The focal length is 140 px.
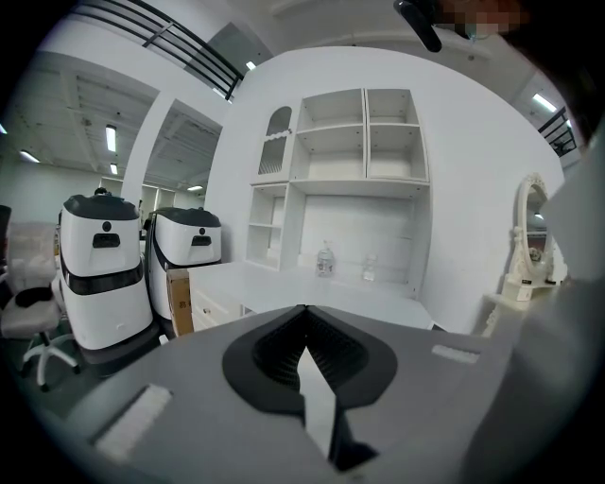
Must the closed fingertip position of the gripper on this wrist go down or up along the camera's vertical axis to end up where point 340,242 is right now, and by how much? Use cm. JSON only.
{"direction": "up", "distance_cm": 3.9}

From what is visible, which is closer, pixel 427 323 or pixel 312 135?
pixel 427 323

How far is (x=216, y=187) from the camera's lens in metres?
1.395

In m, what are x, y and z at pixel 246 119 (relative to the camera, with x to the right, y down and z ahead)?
(-0.655, -1.352, 1.245)

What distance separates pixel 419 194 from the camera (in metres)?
0.580

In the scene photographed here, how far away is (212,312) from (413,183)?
98.5cm

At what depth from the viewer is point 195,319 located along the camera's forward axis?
0.558 meters

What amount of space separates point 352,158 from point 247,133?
114.0cm

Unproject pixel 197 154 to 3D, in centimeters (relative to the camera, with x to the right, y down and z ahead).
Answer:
(-230.8, -183.9, 235.0)

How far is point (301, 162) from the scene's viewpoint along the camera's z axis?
2.674 ft

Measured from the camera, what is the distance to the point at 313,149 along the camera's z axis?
871 millimetres

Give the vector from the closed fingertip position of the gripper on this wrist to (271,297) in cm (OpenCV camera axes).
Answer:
(-12.0, 14.1, 34.7)

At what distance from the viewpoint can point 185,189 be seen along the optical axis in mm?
4188

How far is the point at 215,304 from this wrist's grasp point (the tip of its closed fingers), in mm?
538

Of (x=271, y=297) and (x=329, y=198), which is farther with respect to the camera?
(x=329, y=198)

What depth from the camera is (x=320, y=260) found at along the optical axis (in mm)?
743

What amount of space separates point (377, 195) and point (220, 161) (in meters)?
1.672

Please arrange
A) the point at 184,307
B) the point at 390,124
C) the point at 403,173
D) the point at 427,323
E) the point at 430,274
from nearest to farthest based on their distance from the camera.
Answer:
the point at 427,323 < the point at 430,274 < the point at 390,124 < the point at 184,307 < the point at 403,173

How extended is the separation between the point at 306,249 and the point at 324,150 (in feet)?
2.232

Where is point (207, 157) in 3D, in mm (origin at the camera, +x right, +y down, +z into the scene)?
(-2128, -1814, 2502)

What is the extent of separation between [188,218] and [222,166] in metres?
0.869

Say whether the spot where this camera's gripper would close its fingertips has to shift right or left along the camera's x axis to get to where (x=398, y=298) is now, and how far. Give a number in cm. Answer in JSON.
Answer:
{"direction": "right", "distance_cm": 38.8}

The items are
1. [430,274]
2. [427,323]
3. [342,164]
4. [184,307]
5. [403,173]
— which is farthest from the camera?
[342,164]

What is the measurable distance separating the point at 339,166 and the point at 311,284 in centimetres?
74.2

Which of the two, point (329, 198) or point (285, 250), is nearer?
point (285, 250)

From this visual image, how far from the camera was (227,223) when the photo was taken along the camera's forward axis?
1273 millimetres

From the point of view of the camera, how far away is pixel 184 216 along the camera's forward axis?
31.89 inches
